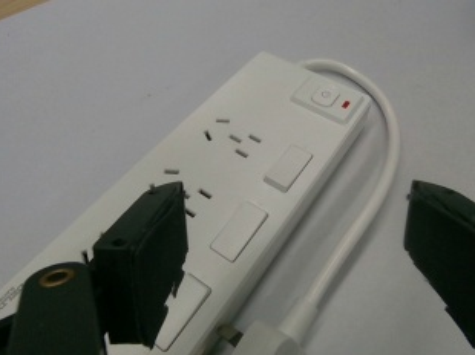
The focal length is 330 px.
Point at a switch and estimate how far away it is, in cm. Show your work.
Position in the image: (242, 225)
Edges: (220, 255), (256, 207)
Size in the image = sqrt((256 - 220)**2 + (255 - 207)**2) = 60 px
Actual size ~ 2.9 cm
Depth = focal length * actual size / size in the image = 330 * 2.9 / 60 = 15.9 cm
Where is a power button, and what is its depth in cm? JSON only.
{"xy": [324, 97], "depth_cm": 20.3}
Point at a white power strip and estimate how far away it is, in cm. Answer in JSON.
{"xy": [255, 150], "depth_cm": 18.3}
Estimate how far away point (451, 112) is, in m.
0.233
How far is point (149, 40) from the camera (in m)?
0.276
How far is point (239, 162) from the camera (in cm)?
17.9
